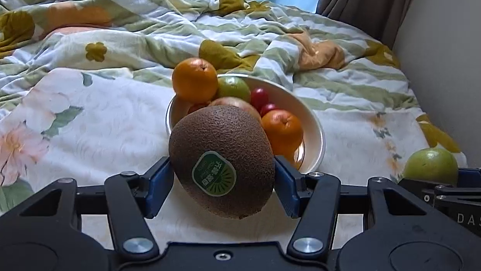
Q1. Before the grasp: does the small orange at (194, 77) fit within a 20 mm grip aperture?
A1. No

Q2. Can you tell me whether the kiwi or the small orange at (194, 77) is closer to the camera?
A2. kiwi

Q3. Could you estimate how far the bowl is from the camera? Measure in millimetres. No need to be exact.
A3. 342

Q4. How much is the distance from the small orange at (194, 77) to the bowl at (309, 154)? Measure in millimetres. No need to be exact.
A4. 170

